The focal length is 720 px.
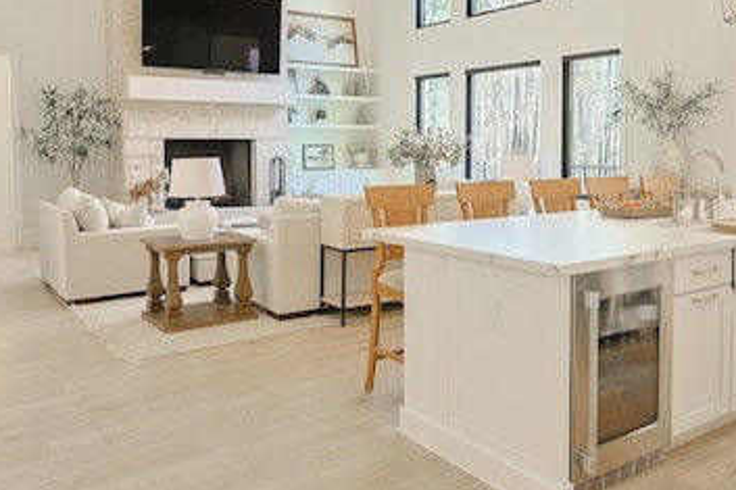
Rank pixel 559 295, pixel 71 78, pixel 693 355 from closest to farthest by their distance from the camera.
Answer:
pixel 559 295 → pixel 693 355 → pixel 71 78

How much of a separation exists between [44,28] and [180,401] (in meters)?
6.96

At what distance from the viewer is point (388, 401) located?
11.8 ft

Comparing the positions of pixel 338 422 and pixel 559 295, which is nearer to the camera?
pixel 559 295

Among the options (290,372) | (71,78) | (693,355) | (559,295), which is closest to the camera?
(559,295)

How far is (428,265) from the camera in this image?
9.74 ft

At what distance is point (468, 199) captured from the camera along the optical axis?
401cm

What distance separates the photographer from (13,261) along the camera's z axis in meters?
8.01

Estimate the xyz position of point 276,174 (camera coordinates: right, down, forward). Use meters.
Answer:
(-1.25, -1.00, 9.96)

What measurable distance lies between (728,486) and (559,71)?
6.61 metres

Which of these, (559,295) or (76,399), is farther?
(76,399)

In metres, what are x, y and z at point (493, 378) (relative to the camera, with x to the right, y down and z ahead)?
(0.47, 0.49, 2.68)

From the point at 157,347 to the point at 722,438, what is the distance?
3.18m

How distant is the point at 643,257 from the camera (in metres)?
2.53

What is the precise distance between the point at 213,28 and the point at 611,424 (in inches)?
314

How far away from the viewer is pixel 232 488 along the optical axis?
277cm

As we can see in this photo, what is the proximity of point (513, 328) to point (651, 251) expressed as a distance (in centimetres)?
59

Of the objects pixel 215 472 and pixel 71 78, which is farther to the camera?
pixel 71 78

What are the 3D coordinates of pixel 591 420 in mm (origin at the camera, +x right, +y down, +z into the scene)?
(768, 593, 2467)

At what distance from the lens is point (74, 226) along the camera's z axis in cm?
572

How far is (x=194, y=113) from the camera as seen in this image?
9.30 meters

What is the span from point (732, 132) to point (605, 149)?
1.72 meters

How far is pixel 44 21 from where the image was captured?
889 centimetres
